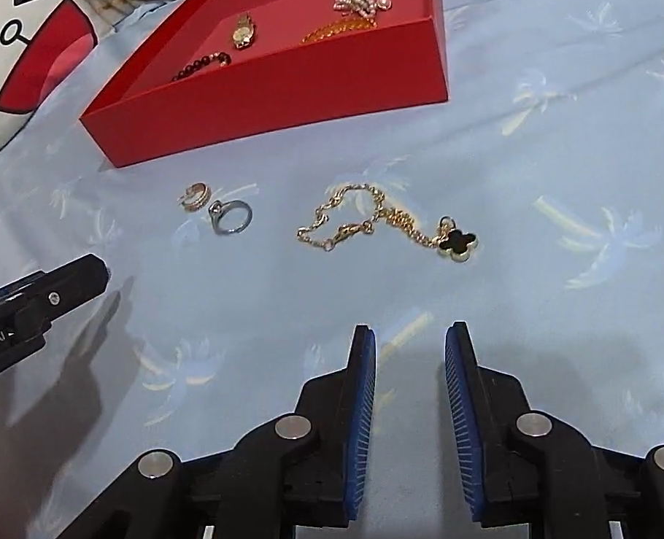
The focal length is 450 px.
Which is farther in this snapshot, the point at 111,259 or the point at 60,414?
the point at 111,259

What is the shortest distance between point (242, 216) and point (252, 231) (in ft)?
0.048

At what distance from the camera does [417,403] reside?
0.135 meters

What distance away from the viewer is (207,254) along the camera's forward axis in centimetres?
21.0

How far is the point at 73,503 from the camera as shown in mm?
153

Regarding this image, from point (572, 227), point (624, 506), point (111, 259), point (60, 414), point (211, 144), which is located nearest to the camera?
point (624, 506)

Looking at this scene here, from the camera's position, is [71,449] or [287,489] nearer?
[287,489]

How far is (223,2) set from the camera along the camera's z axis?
410 millimetres

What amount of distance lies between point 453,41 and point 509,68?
0.050m

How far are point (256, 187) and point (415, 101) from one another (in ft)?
0.309

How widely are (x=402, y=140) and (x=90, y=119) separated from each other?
0.692 ft

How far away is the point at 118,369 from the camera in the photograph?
0.187m

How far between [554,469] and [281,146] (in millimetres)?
215

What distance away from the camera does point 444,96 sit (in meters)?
0.217

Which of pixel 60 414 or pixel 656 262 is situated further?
pixel 60 414

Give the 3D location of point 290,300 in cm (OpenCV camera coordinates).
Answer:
(-1.7, 1.2, 17.7)

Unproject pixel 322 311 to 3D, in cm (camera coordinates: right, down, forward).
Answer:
(-0.4, 1.6, 16.9)

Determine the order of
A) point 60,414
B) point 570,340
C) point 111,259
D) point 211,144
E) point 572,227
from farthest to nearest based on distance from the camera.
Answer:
point 211,144 → point 111,259 → point 60,414 → point 572,227 → point 570,340

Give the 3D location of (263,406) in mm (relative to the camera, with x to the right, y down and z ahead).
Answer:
(-25, 48, 153)

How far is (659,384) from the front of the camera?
4.18 inches

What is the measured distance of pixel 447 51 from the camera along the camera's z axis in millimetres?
248

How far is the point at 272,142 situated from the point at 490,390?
19.8 cm

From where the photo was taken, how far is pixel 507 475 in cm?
6.8
